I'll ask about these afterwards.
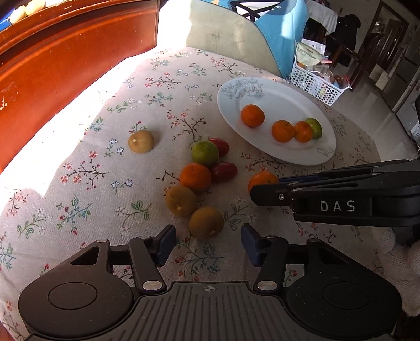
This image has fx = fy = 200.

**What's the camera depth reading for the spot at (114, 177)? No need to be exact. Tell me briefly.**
Depth: 0.19 meters.

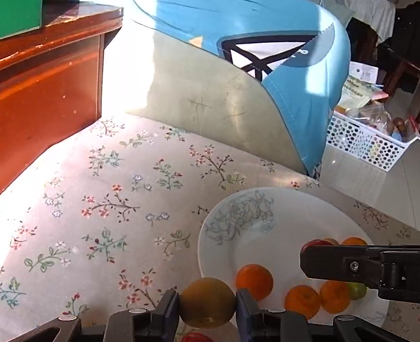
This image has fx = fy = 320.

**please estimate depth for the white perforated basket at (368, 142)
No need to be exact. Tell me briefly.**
Its depth is about 1.18 meters.

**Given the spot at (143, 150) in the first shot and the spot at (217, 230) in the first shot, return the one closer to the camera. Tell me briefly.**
The spot at (217, 230) in the first shot, I think.

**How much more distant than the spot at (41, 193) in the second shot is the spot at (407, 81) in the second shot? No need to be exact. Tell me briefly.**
Looks like 1.75 meters.

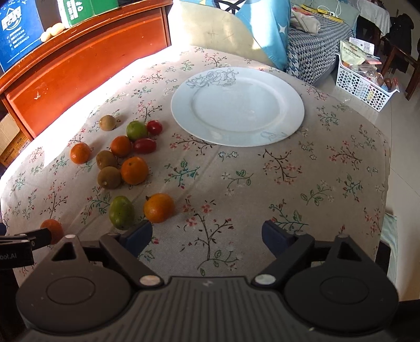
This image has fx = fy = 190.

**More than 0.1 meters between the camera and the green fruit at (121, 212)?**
Yes

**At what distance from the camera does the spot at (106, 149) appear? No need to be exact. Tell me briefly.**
The depth is 0.26 meters.

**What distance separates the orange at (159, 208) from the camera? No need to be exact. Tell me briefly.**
The camera is 0.17 meters from the orange at (159, 208).

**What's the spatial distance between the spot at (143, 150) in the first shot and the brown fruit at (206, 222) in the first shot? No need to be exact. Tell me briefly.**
~0.11 meters

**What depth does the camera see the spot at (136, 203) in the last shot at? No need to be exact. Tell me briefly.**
That's 0.21 meters.

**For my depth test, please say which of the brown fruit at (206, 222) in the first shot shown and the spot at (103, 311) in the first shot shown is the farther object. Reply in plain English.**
Probably the brown fruit at (206, 222) in the first shot shown.

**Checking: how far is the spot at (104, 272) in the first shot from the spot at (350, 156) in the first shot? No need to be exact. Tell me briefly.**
My estimate is 0.37 meters.

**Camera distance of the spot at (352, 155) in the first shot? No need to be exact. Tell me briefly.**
Depth: 0.28 meters.

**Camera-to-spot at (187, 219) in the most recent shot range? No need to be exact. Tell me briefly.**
Estimated at 0.19 meters.

